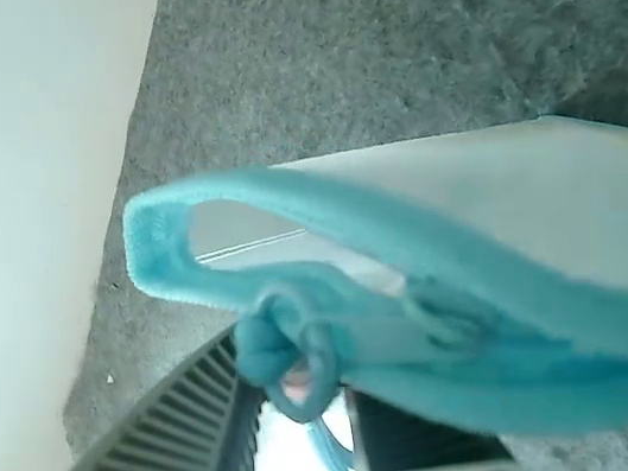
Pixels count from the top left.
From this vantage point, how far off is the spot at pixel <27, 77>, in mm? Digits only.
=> 407
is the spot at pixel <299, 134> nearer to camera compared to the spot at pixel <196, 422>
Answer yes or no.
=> no
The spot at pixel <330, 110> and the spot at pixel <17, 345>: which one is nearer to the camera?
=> spot at pixel <330, 110>
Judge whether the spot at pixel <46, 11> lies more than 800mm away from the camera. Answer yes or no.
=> no
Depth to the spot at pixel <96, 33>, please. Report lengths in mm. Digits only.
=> 425
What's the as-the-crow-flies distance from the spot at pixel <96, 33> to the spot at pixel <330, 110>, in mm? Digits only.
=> 226
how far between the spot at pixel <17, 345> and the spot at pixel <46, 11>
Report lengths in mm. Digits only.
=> 302
